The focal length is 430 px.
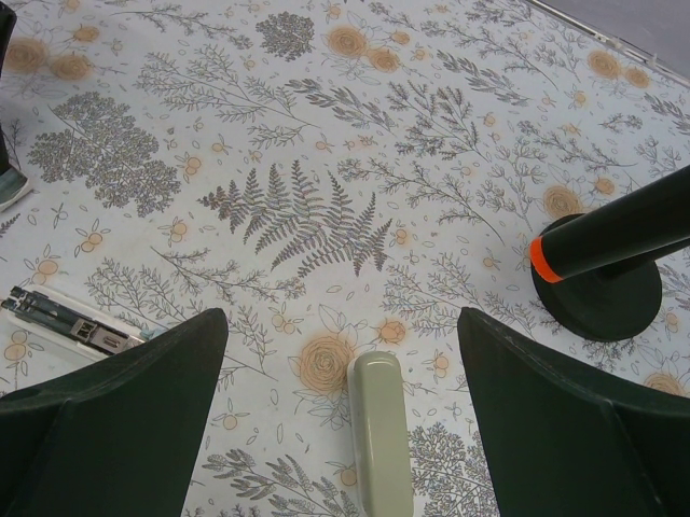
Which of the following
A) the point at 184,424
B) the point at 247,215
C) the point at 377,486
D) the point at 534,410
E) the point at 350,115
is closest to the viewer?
the point at 534,410

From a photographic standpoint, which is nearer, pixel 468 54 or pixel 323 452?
pixel 323 452

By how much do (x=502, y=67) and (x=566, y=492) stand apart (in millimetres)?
458

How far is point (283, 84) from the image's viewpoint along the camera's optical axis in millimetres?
390

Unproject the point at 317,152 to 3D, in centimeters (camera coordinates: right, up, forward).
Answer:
(-2.4, 9.7, 37.0)

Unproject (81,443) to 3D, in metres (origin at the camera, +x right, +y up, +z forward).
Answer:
(-0.043, -0.029, 0.068)

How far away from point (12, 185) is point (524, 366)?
36.5 centimetres

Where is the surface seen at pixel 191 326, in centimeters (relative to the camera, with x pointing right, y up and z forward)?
(-4.4, -1.8, 12.0)

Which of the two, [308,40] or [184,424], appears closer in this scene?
[184,424]

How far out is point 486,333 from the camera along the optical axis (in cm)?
12.1

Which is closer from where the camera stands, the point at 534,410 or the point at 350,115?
the point at 534,410

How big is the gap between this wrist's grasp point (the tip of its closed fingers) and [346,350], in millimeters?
173

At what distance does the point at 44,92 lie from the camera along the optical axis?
349 mm

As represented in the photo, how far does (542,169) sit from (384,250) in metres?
0.184

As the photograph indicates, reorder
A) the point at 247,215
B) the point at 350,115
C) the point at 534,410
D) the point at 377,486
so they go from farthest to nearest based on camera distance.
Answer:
1. the point at 350,115
2. the point at 247,215
3. the point at 377,486
4. the point at 534,410

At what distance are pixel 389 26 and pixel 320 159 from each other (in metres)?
0.183

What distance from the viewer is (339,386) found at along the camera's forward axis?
0.307 metres

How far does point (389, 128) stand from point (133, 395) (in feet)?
1.154

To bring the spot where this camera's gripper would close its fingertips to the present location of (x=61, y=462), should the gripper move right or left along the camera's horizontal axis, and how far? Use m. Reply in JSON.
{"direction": "left", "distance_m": 0.042}

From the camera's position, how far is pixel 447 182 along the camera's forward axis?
1.249 ft

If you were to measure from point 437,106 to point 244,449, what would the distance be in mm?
343

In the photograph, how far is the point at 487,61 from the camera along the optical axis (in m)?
0.440

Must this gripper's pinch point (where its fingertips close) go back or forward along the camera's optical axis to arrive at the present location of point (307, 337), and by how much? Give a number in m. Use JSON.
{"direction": "forward", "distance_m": 0.165}

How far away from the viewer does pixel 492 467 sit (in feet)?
0.383

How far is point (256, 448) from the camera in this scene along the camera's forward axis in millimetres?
284

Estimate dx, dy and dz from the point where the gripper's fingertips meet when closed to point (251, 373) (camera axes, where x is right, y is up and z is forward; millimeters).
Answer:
(-65, -59, 151)

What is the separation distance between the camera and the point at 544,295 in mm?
351
